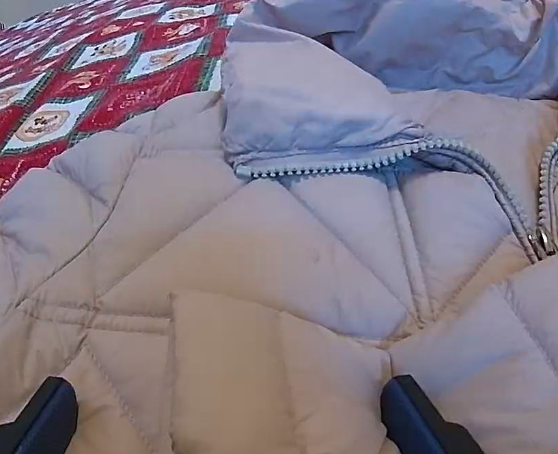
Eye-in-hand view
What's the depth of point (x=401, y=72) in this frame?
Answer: Roughly 9.0 in from the viewpoint.
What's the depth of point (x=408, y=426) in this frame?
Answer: Roughly 3.4 in from the viewpoint.
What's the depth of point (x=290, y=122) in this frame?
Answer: Roughly 6.3 in from the viewpoint.
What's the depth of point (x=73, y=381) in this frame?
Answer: Roughly 4.1 in from the viewpoint.
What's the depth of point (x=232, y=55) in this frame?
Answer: Roughly 7.4 in from the viewpoint.
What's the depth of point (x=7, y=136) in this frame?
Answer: Roughly 12.3 in from the viewpoint.
